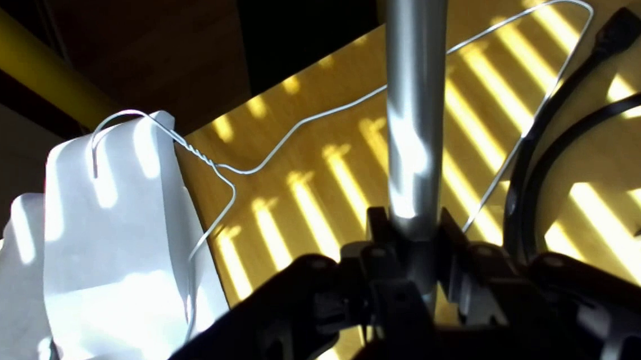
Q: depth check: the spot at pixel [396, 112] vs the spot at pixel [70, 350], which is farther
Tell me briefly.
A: Farther: the spot at pixel [70, 350]
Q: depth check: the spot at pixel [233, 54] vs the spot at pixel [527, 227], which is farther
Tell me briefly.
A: Farther: the spot at pixel [233, 54]
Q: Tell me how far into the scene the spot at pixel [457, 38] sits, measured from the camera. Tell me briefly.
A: The depth is 27.6 cm.
